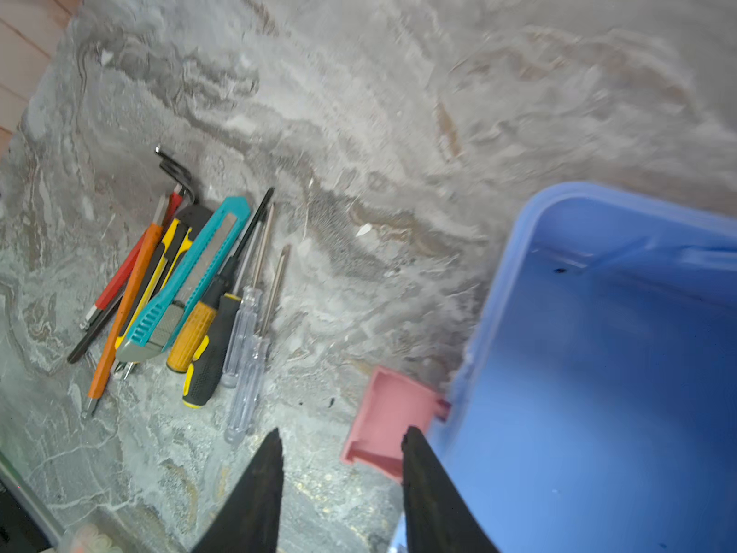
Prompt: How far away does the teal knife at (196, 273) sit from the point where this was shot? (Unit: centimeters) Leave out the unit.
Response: 25.1

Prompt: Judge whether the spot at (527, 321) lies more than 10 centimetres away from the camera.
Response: Yes

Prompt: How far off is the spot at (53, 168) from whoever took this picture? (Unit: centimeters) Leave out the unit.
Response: 32.3

